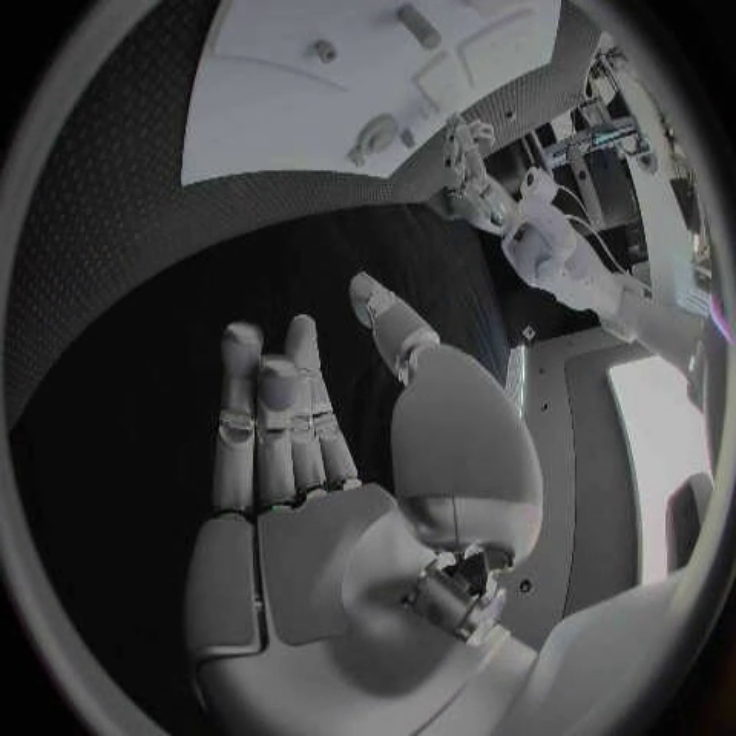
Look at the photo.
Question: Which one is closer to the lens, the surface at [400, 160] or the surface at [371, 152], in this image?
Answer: the surface at [371, 152]

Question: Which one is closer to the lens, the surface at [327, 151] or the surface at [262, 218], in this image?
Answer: the surface at [327, 151]

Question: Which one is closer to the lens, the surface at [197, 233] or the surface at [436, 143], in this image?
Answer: the surface at [197, 233]

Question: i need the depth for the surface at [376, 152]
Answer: about 23.9cm

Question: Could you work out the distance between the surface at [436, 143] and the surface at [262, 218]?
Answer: about 36.5cm

